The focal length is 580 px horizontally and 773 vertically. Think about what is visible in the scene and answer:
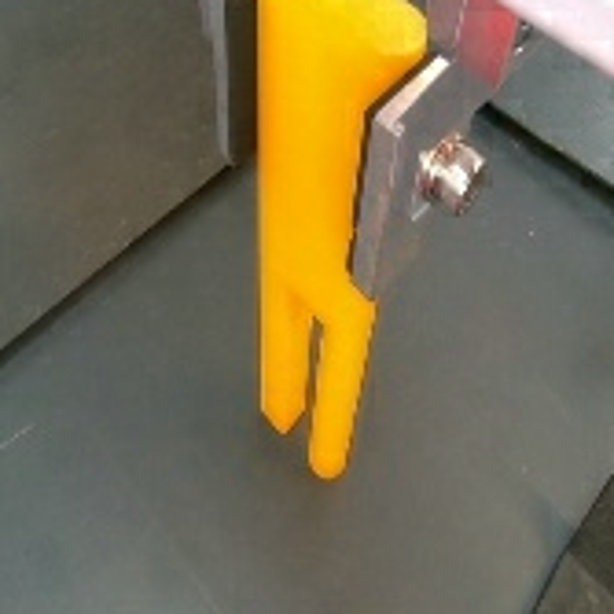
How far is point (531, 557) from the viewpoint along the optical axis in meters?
0.22

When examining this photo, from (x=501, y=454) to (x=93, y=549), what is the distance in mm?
166

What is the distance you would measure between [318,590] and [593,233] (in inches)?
7.90

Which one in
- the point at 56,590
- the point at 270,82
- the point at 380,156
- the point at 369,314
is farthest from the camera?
the point at 56,590

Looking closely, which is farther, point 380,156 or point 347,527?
point 347,527

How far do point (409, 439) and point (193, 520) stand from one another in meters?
0.09

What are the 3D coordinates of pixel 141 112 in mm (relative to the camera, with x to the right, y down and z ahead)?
(-80, -71, 275)

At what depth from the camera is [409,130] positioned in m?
0.11

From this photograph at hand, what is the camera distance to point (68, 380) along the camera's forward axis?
24.6 centimetres

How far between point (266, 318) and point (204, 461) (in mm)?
65

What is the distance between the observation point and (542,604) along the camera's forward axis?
208mm

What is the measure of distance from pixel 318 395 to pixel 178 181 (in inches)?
5.22

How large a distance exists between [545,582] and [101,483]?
0.17m

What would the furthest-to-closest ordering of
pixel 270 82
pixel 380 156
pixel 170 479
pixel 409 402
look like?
pixel 409 402 > pixel 170 479 > pixel 270 82 > pixel 380 156

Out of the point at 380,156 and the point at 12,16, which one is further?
the point at 12,16

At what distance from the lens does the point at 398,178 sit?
0.11 metres

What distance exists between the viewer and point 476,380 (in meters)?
0.26

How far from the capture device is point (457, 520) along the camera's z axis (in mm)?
228

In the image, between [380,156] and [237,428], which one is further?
[237,428]

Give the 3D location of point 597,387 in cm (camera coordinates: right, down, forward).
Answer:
(12.8, 2.7, 26.0)

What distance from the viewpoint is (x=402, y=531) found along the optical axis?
22.5 cm

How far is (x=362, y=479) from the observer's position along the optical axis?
233mm

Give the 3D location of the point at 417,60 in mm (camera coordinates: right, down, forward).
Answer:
(22, -37, 116)
